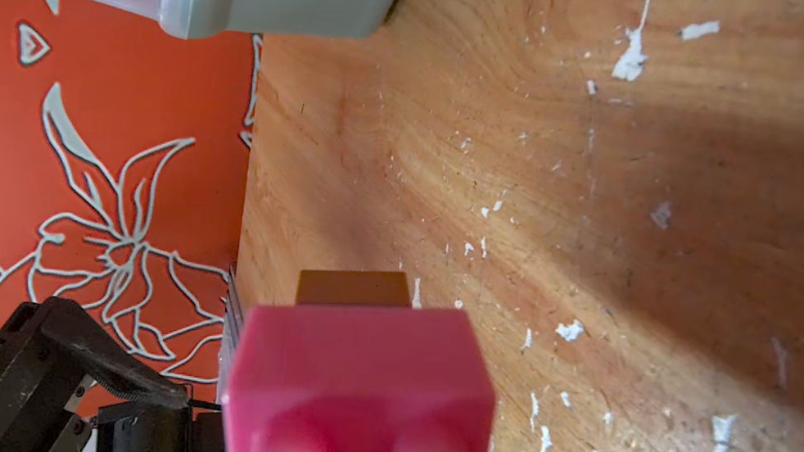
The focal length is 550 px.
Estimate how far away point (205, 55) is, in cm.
68.3
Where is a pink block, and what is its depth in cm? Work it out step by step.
Position in the image: (361, 396)
Edges: (224, 411), (493, 409)
Size in the image = √((493 − 224)² + (411 − 409)²) = 269 px
Real size ≈ 3.4 cm
Depth = focal length × real size ÷ size in the image = 550 × 3.4 ÷ 269 = 7.0 cm
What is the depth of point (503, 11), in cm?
21.4
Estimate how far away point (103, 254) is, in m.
0.754
